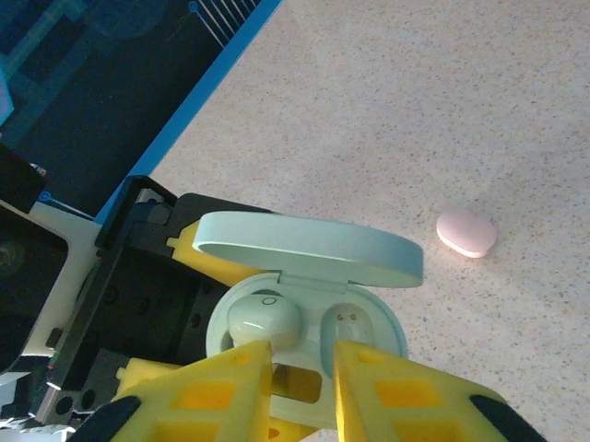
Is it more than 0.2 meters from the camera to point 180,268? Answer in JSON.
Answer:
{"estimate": false}
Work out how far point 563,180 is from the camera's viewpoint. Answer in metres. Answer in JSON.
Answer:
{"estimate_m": 0.367}
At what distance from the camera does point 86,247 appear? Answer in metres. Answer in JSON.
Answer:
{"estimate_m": 0.138}
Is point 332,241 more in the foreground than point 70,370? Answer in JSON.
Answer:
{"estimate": true}
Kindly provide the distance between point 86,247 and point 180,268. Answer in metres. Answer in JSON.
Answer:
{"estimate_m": 0.036}
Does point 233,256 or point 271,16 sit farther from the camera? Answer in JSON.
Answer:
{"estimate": "point 271,16"}
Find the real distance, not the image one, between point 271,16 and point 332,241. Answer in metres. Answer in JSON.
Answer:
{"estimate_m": 0.745}
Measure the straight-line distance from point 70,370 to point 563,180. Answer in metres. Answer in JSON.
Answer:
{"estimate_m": 0.439}
